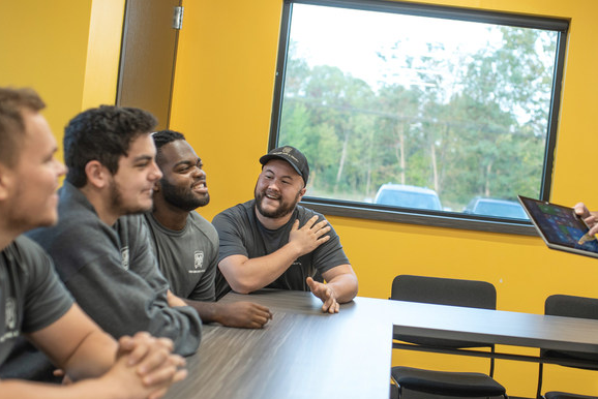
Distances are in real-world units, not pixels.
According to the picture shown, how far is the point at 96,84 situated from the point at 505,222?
2.62 m

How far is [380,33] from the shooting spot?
15.4 ft

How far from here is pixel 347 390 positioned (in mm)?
1669

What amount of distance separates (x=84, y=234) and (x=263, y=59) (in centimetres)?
308

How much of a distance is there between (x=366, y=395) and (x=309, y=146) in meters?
3.23

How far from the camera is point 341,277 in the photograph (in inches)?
116

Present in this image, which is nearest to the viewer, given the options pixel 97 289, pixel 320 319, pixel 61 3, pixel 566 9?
pixel 97 289

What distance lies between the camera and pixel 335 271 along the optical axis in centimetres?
304

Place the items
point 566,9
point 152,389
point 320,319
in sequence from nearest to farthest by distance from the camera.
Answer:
point 152,389, point 320,319, point 566,9

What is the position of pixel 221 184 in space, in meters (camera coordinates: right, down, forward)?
(-0.49, -0.10, 4.71)

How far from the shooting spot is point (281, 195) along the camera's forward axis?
300cm

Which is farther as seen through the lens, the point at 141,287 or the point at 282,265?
the point at 282,265

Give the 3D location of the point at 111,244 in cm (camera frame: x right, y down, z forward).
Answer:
(-45, 11, 182)

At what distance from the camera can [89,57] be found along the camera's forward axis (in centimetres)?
313

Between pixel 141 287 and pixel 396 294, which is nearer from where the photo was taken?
pixel 141 287

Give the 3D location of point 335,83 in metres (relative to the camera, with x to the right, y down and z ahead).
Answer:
(0.24, -0.76, 4.74)

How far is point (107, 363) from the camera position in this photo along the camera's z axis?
151cm

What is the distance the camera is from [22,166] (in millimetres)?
1315

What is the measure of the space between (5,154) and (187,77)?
3.50 metres

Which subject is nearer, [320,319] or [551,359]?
[320,319]

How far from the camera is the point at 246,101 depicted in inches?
184

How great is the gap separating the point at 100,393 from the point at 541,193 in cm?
380

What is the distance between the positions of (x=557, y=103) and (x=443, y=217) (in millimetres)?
1045
